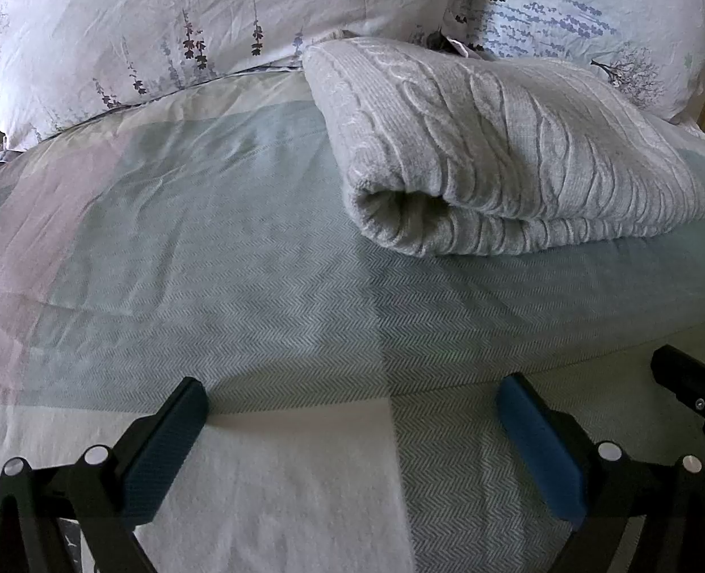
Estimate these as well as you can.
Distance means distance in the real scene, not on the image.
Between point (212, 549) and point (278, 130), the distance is 21.9 cm.
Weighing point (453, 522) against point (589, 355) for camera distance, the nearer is point (453, 522).
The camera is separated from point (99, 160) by 20.2 cm.
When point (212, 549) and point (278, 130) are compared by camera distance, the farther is point (278, 130).
